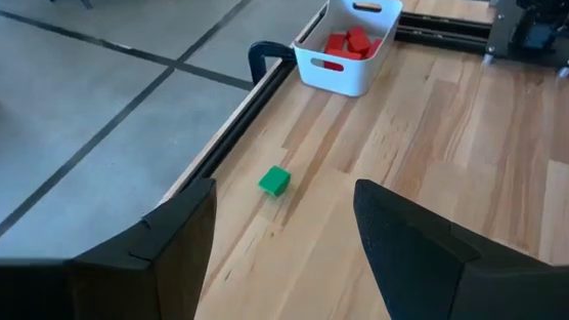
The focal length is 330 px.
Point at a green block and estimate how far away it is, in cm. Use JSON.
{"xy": [274, 181], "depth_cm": 45.9}
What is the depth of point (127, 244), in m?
0.063
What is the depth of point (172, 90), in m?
2.104
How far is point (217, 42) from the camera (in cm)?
239.0
